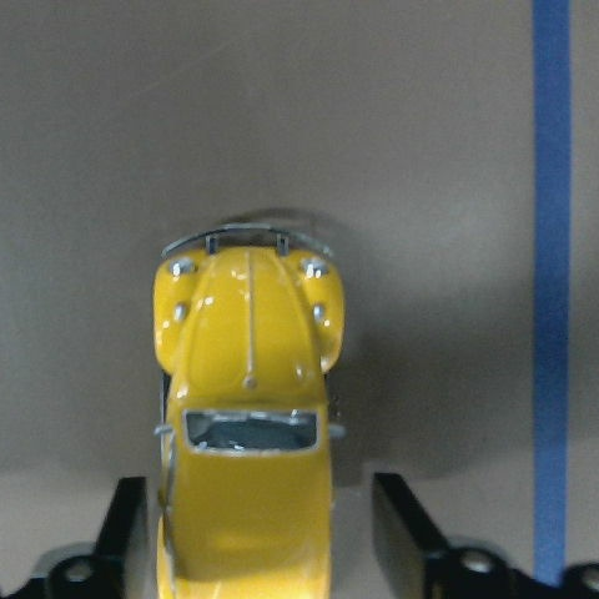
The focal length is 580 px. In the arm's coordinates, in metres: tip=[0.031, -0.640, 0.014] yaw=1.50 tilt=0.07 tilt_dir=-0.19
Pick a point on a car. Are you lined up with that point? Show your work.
Car: at (250, 311)
Going straight down, the gripper lands at: (257, 508)
Offset right in the picture ≈ -0.003 m
Offset up in the picture ≈ 0.058 m
Picture right, in the arm's axes = (cos(yaw), sin(yaw)) = (cos(1.50), sin(1.50)) = (0.071, 0.997)
Picture up, in the arm's axes = (-sin(yaw), cos(yaw)) = (-0.997, 0.071)
Move = offset right × picture right + offset up × picture up = -0.003 × (0.071, 0.997) + 0.058 × (-0.997, 0.071) = (-0.058, 0.001) m
Goal = tip + move = (0.031, -0.640) + (-0.058, 0.001) = (-0.027, -0.639) m
Length of the move = √((-0.058)² + 0.001²) = 0.058 m
Lined up (within 0.02 m)? 0.058 ≥ 0.02, so no
